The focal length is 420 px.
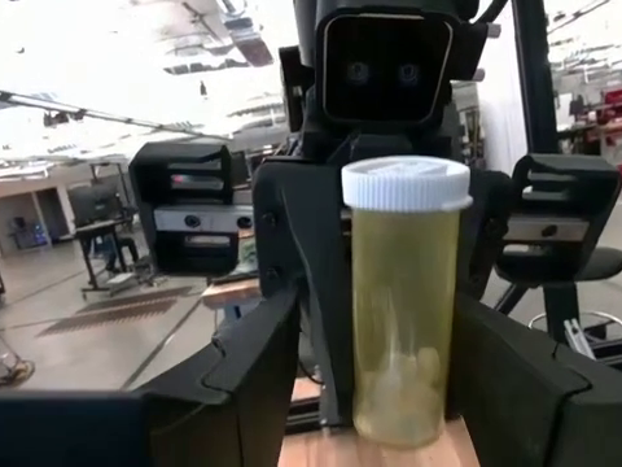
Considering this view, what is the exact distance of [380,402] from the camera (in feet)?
0.300

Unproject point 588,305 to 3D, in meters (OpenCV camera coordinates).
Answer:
(1.829, 0.474, 2.627)

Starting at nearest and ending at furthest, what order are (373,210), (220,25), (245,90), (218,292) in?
(373,210) → (218,292) → (220,25) → (245,90)

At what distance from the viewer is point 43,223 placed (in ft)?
18.332

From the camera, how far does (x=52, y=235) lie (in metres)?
5.621

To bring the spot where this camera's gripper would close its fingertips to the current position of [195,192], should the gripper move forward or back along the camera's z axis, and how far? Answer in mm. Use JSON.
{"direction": "forward", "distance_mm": 67}

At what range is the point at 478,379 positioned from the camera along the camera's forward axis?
0.082 m

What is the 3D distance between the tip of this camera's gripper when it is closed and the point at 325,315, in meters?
0.017

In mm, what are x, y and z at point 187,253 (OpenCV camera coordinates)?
(-53, 9, 183)

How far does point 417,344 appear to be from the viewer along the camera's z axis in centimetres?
8.9

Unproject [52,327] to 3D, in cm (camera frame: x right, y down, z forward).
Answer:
(-272.6, 99.5, 458.0)

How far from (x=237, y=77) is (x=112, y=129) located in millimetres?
1774

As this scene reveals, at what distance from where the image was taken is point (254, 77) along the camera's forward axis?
520.1 centimetres

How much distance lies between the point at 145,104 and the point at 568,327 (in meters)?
5.713

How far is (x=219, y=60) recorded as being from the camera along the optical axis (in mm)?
5141

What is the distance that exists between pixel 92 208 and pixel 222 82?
2261 millimetres

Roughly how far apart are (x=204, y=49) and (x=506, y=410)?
5593 mm

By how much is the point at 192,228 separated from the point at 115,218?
585.9 cm

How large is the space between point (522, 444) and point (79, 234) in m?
6.059

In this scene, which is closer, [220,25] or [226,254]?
[226,254]

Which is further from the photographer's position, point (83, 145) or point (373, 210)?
point (83, 145)

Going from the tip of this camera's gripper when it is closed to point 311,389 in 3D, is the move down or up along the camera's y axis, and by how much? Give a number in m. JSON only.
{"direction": "down", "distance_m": 0.279}

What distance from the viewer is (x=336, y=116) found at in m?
0.162

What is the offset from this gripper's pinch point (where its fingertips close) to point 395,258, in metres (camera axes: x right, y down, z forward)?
(0.000, -0.015, -0.026)

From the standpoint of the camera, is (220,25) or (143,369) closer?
(143,369)

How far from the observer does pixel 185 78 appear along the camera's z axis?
5318 mm

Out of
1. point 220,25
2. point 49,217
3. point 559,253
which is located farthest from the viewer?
point 49,217
